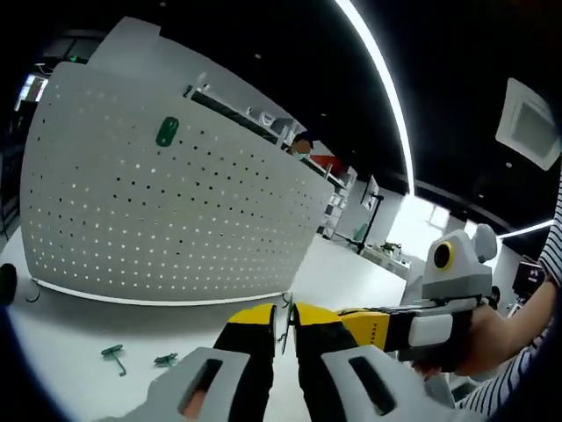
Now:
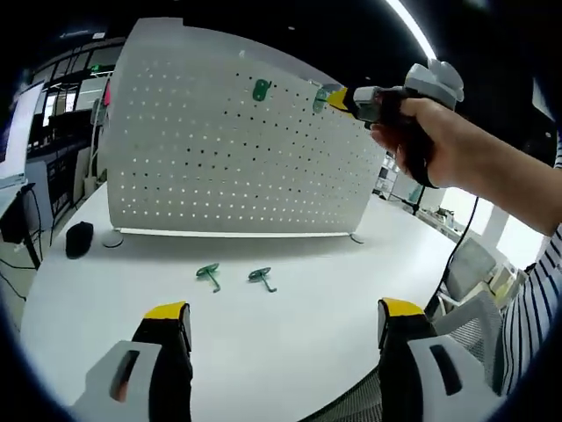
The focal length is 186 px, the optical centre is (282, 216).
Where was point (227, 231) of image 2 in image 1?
[137, 299]
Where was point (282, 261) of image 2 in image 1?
[195, 339]
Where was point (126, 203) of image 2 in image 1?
[39, 256]
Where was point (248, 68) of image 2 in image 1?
[159, 101]
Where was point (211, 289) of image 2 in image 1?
[117, 372]
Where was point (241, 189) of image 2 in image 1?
[144, 256]
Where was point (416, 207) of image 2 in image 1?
[361, 246]
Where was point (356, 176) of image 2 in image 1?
[288, 235]
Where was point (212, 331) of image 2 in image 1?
out of view
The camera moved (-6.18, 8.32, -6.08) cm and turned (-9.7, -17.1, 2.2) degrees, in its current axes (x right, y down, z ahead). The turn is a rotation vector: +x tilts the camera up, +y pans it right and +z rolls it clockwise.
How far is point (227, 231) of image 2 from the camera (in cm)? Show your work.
In image 1: (137, 299)
Lens distortion: too large to triangulate
Depth ~ 40.4 cm
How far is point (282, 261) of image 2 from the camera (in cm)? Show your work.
In image 1: (195, 339)
Lens distortion: too large to triangulate
Depth ~ 38.4 cm
